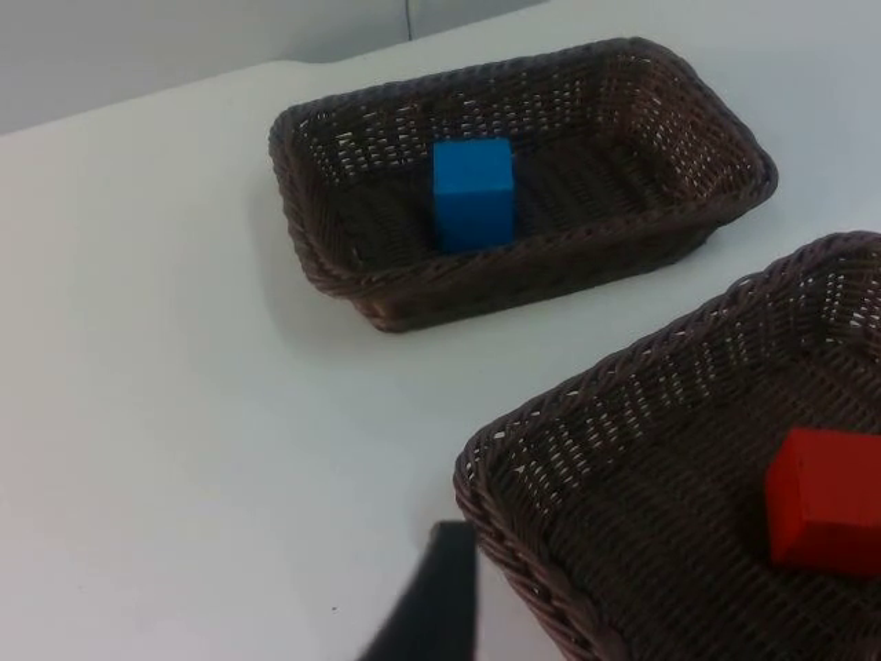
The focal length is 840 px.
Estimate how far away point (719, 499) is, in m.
0.436
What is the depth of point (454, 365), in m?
0.514
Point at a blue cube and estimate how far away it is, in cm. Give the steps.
Pixel: (475, 193)
Opposite edges: (434, 197), (515, 193)
Span in the image = √((515 - 434)² + (197 - 193)²) = 81 px
Actual span ≈ 5.0 cm
Distance = focal length · actual span / span in the image = 840 · 5.0 / 81 = 51.9 cm
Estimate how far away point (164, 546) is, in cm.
44.4
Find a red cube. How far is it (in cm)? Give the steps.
Pixel: (826, 500)
Opposite edges: (822, 430), (822, 570)
Span in the image = 570 - 430 = 140 px
Actual span ≈ 6.6 cm
Distance = focal length · actual span / span in the image = 840 · 6.6 / 140 = 39.6 cm
